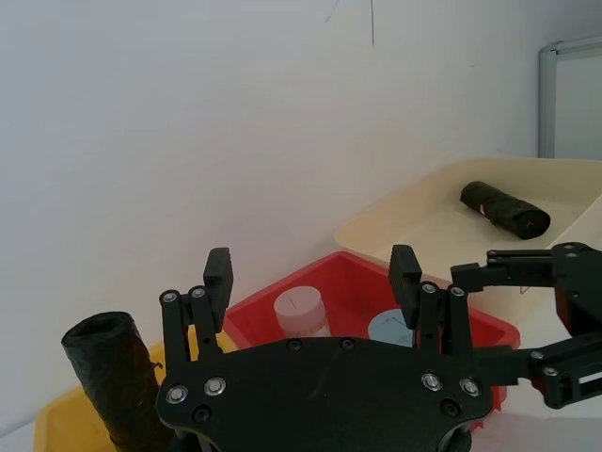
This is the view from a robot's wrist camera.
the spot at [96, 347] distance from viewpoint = 0.25 m
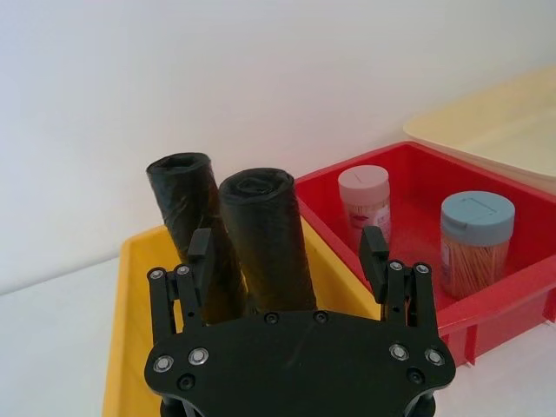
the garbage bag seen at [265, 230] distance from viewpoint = 0.19 m
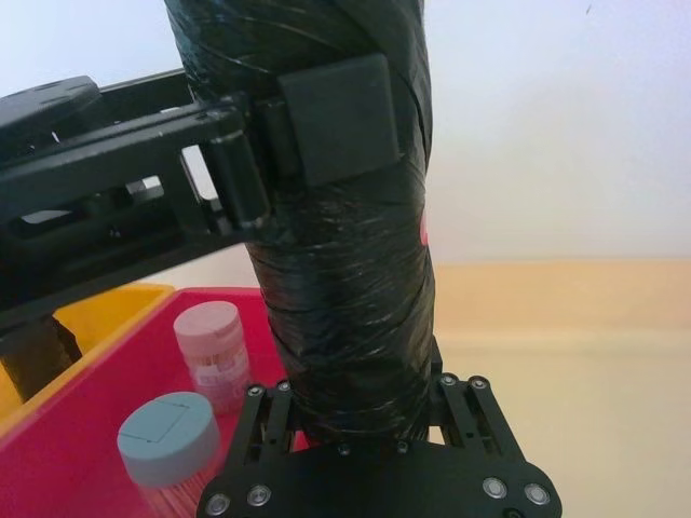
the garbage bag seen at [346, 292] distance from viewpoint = 0.10 m
